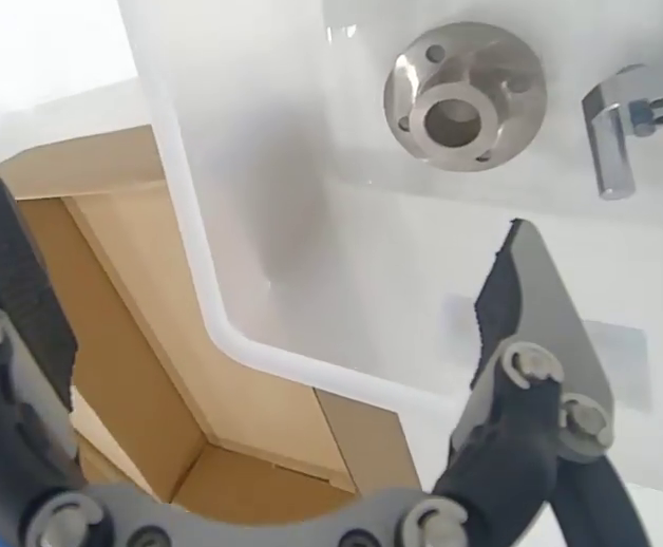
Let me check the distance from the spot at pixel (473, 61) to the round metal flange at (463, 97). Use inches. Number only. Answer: 0.5
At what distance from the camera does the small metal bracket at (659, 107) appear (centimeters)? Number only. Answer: 16.3
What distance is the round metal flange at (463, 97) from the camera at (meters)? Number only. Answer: 0.175
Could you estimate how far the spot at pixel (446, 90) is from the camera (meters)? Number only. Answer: 0.172
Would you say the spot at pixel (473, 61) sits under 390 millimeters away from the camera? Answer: yes
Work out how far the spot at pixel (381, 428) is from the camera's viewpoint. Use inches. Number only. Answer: 13.1
